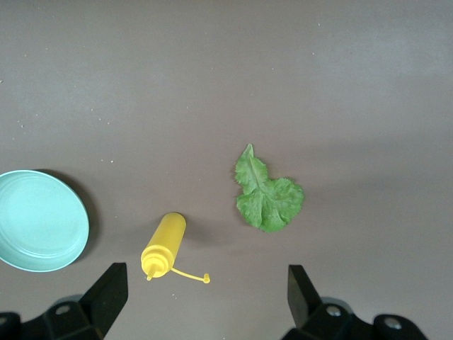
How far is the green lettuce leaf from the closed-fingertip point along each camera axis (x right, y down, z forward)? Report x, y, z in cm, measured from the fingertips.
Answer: (8.8, -0.2, 34.5)
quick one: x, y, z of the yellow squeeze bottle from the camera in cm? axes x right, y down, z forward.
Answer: (-9.6, 11.7, 38.2)
